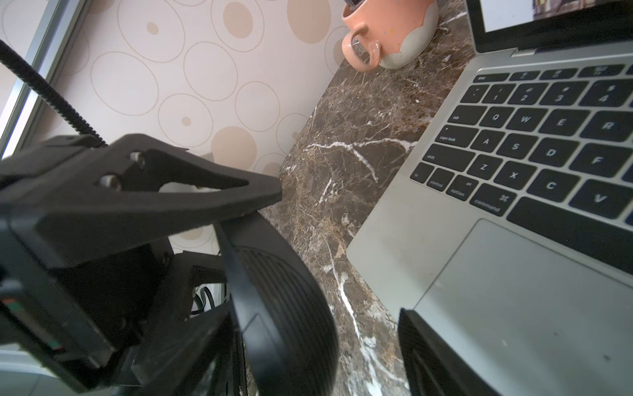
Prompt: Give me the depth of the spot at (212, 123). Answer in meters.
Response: About 0.498 m.

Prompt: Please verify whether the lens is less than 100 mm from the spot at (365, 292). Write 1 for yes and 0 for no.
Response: 0

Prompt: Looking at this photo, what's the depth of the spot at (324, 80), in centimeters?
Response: About 55.4 cm.

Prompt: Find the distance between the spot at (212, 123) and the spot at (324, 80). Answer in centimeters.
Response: About 28.6 cm.

